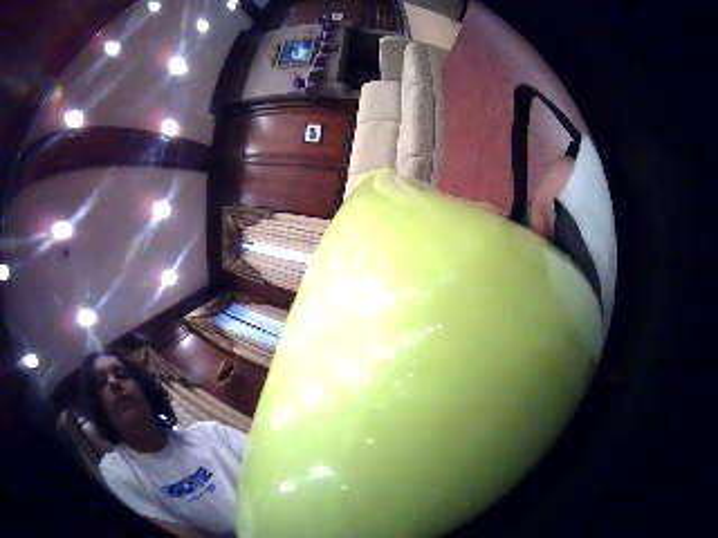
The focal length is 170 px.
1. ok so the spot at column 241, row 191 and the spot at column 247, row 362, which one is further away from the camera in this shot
spot at column 241, row 191
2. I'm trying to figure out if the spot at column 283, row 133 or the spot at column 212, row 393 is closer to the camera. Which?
spot at column 212, row 393
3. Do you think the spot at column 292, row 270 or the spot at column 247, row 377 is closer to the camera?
spot at column 247, row 377
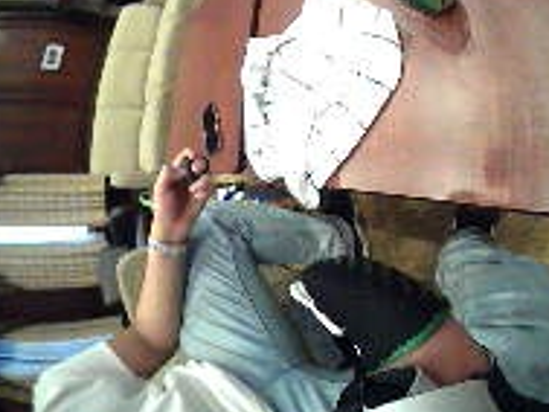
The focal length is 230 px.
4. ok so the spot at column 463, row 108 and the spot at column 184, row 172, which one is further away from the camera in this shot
spot at column 184, row 172
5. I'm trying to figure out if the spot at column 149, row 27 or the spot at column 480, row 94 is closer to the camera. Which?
spot at column 480, row 94
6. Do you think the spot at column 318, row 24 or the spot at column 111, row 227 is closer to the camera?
spot at column 318, row 24
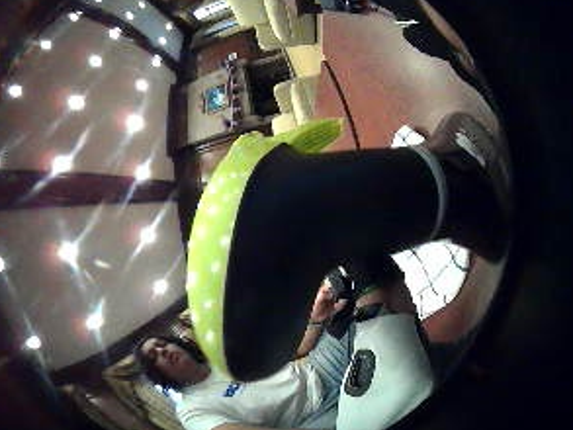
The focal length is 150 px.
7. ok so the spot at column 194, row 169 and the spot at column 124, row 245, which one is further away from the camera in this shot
spot at column 194, row 169
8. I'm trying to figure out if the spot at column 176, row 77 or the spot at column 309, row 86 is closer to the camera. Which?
spot at column 309, row 86
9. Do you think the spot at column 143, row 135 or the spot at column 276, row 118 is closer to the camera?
spot at column 276, row 118
